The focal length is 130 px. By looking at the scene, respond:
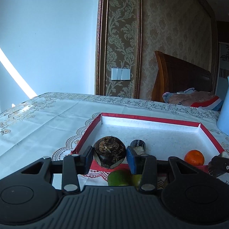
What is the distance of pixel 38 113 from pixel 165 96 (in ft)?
3.51

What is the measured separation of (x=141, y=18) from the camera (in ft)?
2.99

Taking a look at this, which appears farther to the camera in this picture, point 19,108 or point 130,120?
point 19,108

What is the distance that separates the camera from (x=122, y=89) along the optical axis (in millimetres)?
1052

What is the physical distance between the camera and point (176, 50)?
1362 mm

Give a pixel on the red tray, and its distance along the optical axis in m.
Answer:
(209, 135), 0.292 m

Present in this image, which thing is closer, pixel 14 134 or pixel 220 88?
pixel 14 134

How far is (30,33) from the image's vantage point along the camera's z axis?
61.6 centimetres

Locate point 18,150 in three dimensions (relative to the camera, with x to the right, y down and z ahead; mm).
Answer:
(-218, 81, 235)

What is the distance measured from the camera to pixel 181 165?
0.08m

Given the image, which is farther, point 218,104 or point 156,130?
point 218,104

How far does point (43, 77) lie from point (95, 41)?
16.98 inches

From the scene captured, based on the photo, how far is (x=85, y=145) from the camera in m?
0.26

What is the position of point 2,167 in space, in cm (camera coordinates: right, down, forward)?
(-22.4, 10.4, 17.6)

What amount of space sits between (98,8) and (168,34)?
88.7 centimetres

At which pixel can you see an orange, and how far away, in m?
(194, 157), 0.212 m

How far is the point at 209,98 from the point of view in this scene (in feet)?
4.47

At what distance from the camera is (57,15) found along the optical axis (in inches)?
25.62

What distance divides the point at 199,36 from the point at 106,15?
1.84 m
